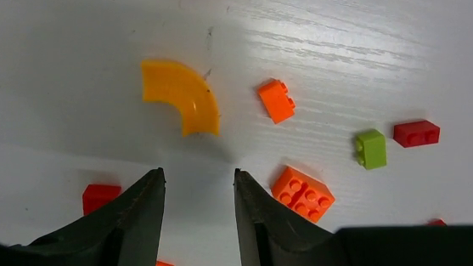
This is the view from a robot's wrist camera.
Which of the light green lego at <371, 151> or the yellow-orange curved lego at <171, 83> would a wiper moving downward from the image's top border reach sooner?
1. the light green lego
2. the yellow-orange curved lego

2. the yellow-orange curved lego

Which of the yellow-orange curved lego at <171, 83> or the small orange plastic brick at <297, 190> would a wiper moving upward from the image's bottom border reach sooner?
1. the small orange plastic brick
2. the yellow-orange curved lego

1. the small orange plastic brick

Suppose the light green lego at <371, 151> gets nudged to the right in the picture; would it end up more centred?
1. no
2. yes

1. no

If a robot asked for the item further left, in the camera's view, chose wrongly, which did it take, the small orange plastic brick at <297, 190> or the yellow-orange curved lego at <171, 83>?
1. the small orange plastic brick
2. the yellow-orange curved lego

1. the small orange plastic brick

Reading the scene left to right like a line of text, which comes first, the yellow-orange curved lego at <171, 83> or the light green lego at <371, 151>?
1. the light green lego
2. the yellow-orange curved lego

2. the yellow-orange curved lego

